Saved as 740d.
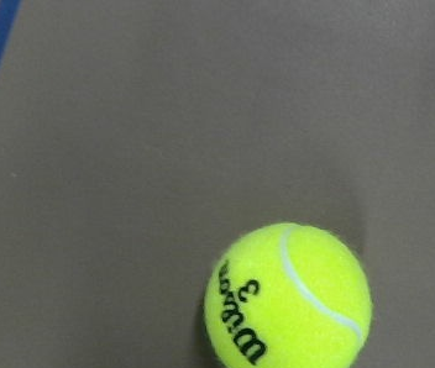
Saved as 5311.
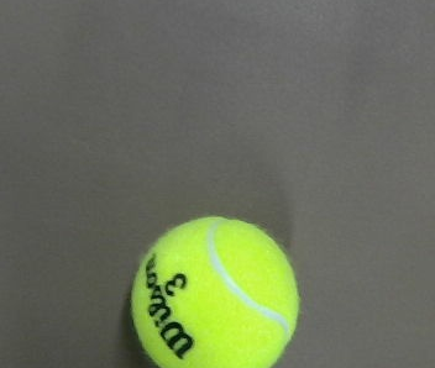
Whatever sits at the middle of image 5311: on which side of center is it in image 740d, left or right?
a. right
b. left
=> a.
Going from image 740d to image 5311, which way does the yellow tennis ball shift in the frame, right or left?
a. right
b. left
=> b.
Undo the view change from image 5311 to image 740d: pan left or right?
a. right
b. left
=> a.
